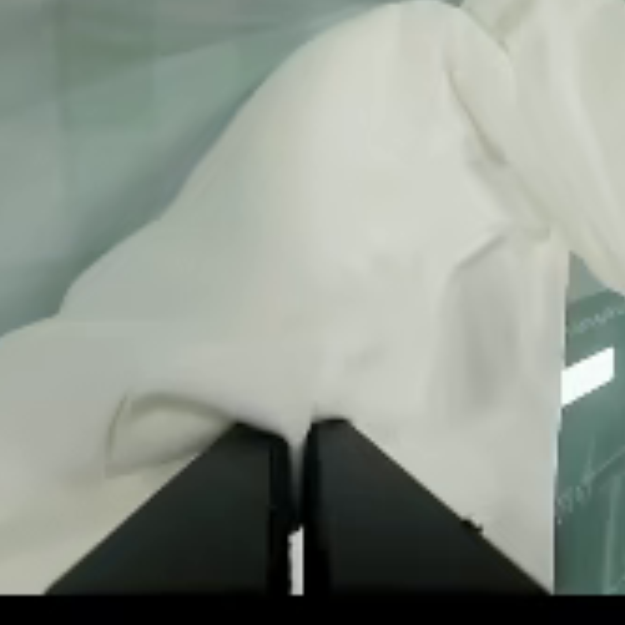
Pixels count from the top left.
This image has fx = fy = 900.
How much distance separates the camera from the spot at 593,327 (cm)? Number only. 59
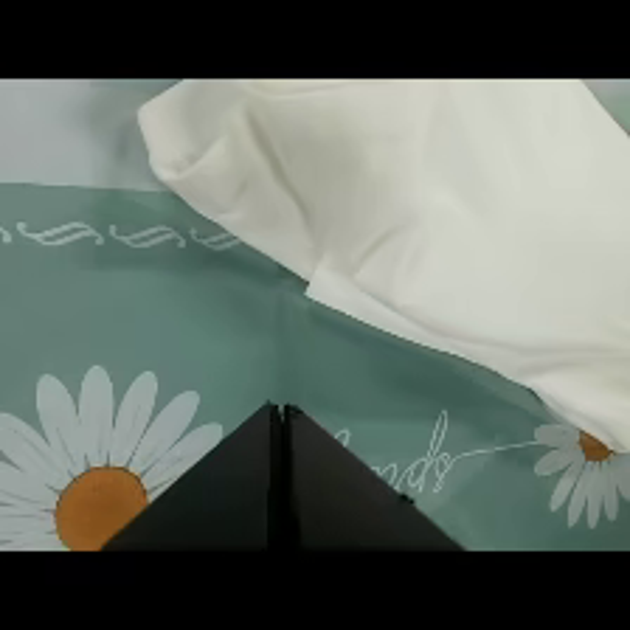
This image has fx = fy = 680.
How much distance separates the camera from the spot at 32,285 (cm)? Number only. 26
